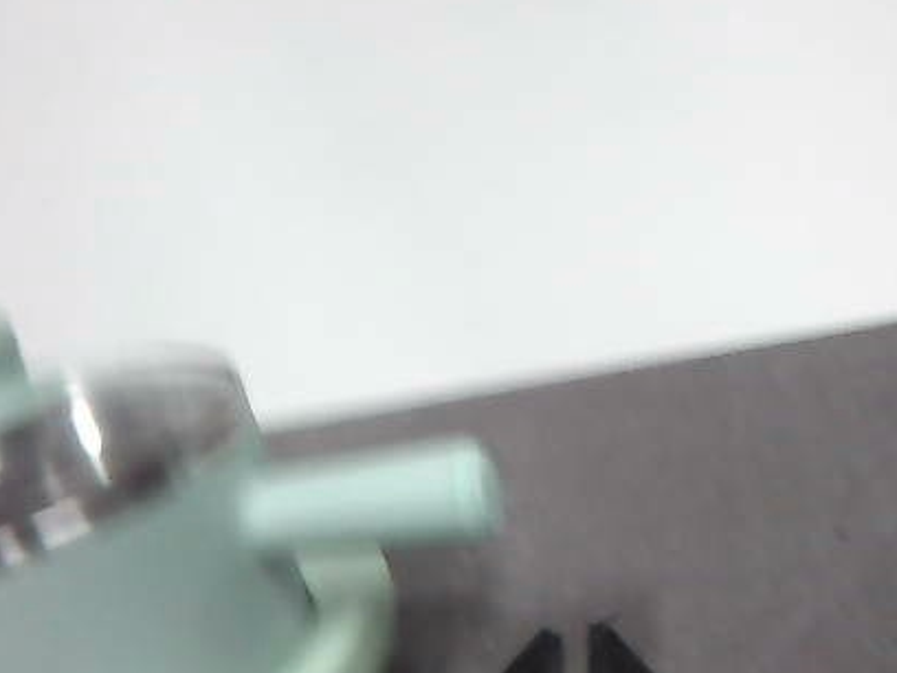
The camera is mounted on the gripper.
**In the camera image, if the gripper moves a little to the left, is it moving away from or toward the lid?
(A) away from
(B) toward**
(B) toward

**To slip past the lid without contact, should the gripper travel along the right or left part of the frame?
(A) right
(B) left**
(A) right

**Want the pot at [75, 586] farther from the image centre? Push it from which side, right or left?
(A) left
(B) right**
(B) right

